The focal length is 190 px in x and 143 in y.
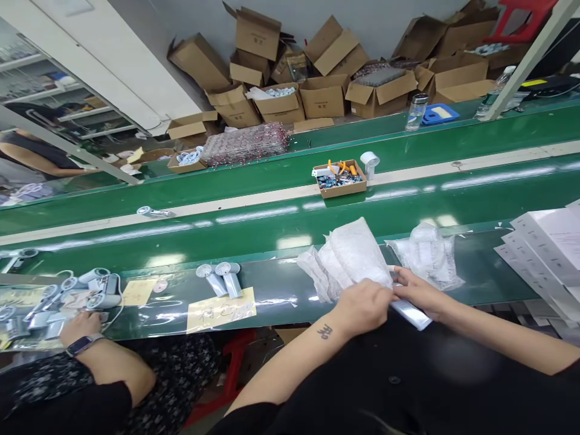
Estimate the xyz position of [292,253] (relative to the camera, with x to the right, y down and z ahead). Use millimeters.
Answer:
(13, 168, 678)

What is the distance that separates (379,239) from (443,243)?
20.2 centimetres

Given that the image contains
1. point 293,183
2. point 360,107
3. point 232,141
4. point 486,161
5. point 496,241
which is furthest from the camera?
point 360,107

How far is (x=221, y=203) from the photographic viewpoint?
3.078 ft

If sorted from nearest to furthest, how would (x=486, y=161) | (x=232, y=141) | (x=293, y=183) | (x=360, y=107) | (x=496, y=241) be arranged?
(x=496, y=241)
(x=486, y=161)
(x=232, y=141)
(x=293, y=183)
(x=360, y=107)

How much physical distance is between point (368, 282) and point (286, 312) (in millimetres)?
378

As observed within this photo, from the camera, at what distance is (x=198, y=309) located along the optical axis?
0.68m

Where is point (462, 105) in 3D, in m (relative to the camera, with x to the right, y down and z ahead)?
(0.922, -0.800, 0.875)

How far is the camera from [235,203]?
3.007ft

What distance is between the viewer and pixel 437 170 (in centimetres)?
71.4

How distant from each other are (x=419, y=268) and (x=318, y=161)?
95.8 cm

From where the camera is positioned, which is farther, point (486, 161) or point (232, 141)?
point (232, 141)

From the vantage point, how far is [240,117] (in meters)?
2.85

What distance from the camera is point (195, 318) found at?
66.1 centimetres

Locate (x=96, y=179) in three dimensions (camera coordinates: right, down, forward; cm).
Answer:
(-141.1, -37.2, 167.0)

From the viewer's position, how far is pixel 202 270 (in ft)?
2.26

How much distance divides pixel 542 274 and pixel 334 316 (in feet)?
1.69

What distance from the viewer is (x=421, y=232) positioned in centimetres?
48.2

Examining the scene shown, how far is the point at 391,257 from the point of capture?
597 millimetres

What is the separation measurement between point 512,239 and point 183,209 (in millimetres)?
1226

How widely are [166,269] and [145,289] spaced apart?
10.5 centimetres

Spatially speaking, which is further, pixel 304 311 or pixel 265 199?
pixel 265 199

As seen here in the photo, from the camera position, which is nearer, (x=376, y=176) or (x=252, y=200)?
(x=376, y=176)
